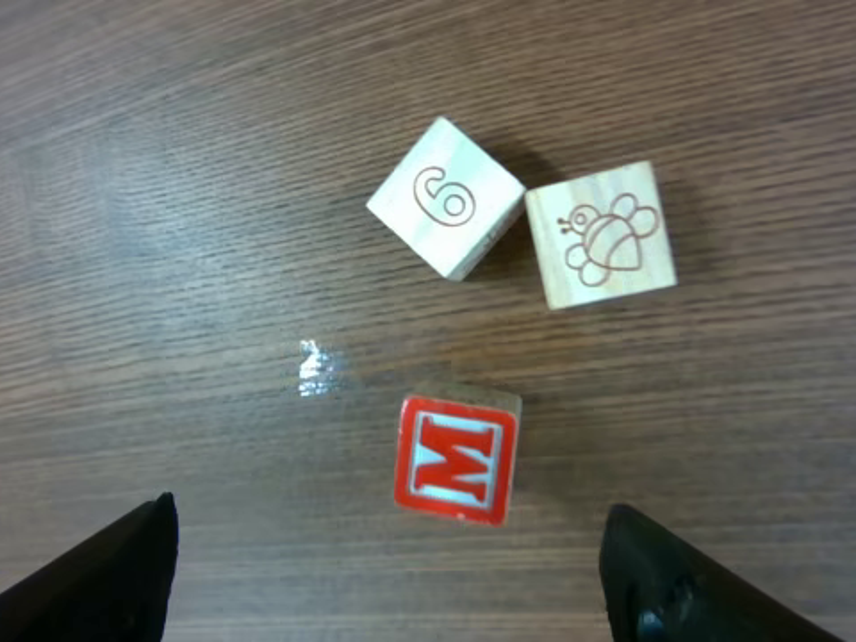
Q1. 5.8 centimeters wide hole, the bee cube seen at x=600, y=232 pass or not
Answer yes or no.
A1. yes

